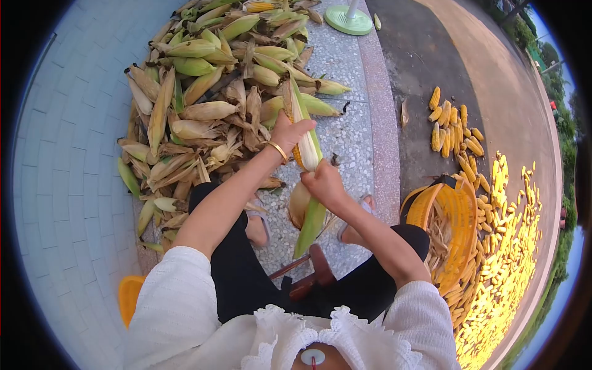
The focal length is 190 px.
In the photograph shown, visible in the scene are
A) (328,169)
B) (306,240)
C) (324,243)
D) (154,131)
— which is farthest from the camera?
(324,243)

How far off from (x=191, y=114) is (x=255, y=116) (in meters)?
0.231

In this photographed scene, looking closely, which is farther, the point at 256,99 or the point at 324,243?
the point at 324,243

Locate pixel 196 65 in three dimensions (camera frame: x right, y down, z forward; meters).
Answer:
(-0.348, -0.391, 0.472)

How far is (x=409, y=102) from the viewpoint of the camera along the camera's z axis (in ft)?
3.414

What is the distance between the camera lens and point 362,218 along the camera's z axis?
1.135ft

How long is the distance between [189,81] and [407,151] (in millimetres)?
1184

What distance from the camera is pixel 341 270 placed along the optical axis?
83.0 centimetres

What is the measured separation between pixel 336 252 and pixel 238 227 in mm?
558

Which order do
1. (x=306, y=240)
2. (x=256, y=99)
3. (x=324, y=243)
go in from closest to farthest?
1. (x=306, y=240)
2. (x=256, y=99)
3. (x=324, y=243)

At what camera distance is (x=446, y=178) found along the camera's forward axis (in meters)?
0.691

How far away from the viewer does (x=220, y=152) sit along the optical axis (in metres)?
0.624

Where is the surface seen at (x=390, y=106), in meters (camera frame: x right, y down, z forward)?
(0.475, -0.407, 0.868)

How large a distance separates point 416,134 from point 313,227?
0.977 m

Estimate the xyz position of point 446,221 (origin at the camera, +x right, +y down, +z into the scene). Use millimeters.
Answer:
(913, 236, 916)

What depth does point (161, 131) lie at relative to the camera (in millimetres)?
496

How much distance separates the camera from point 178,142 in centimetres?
51.0

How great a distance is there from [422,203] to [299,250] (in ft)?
2.192

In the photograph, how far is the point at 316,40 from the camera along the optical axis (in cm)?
86.0

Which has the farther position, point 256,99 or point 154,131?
point 256,99

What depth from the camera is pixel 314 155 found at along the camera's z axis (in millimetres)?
385

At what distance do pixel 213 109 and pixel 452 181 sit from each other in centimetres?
103.5

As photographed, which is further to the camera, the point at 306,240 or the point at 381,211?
the point at 381,211
